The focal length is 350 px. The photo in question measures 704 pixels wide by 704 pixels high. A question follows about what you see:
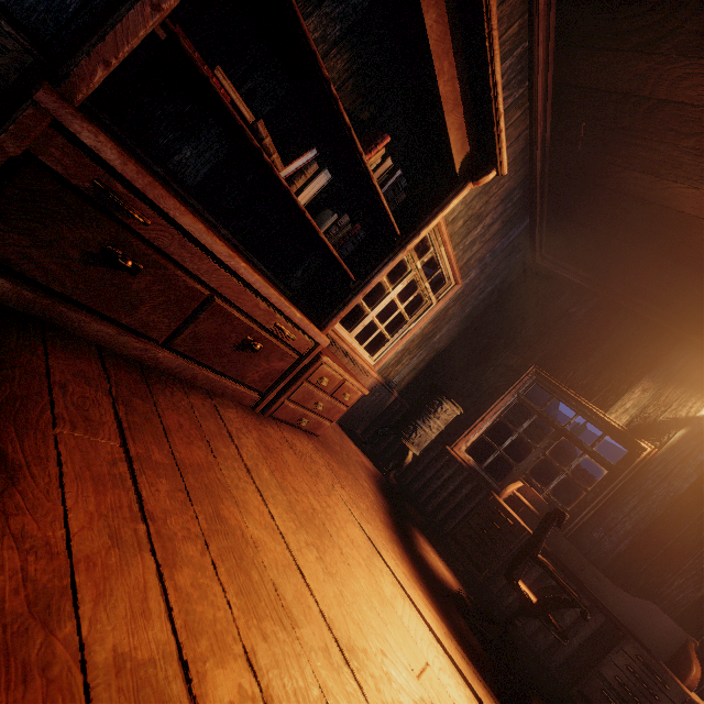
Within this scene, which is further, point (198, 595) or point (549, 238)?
point (549, 238)

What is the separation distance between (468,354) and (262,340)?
12.3ft

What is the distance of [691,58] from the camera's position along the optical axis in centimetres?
243

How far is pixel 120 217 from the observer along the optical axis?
1.51m

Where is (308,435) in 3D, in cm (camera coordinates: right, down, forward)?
(-41, 79, 335)

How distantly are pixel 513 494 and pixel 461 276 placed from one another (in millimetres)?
2749

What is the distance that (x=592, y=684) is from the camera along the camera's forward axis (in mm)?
2945

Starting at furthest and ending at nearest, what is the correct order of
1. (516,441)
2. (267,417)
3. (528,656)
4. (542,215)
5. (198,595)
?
(516,441)
(542,215)
(528,656)
(267,417)
(198,595)

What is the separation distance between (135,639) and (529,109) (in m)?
4.61

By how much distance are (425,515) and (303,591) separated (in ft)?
11.4

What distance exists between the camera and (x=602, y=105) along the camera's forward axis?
3.10m

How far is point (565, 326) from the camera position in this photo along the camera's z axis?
16.0ft

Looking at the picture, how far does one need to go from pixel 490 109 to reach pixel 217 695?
3104 mm

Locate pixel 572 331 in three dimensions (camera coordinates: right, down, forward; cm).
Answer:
(302, -28, 481)

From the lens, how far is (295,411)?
119 inches

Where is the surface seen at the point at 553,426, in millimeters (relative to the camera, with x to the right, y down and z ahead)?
(2554, 939, 4453)

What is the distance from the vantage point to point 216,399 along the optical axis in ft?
7.69

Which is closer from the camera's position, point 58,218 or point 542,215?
point 58,218

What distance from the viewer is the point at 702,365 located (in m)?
4.07

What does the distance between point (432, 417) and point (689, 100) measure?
11.8ft

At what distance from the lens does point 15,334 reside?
1371 millimetres

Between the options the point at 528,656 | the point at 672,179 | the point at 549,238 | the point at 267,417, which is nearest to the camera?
the point at 267,417

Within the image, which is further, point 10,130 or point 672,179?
point 672,179
